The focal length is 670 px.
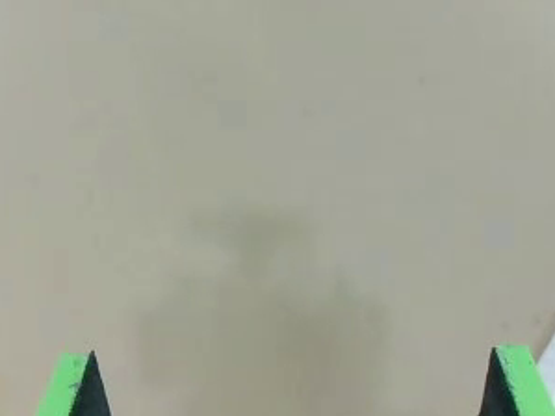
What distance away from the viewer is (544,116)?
18.66 inches

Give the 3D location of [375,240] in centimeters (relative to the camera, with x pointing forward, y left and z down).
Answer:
(46.2, -6.8, 2.3)

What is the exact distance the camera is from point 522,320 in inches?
18.05

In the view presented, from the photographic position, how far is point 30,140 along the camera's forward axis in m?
0.465

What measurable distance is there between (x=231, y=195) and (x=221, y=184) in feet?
0.033

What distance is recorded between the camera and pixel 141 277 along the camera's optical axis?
0.457 metres

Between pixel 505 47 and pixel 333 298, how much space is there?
0.744 ft

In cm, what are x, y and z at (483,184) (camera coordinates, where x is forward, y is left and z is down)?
(46.8, -14.7, -1.6)

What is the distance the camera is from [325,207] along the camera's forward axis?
46.4 cm

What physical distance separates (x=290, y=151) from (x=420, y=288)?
131 mm

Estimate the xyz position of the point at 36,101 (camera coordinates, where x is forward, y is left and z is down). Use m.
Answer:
(0.467, 0.176, -0.076)

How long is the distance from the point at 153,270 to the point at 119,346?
0.058 m

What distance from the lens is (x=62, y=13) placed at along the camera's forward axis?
0.474 metres

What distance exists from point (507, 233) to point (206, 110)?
231 millimetres

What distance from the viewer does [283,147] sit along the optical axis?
0.467 metres

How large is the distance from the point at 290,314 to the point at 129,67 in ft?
0.684

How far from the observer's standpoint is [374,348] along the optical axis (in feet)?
1.493

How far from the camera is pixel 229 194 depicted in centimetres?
46.4
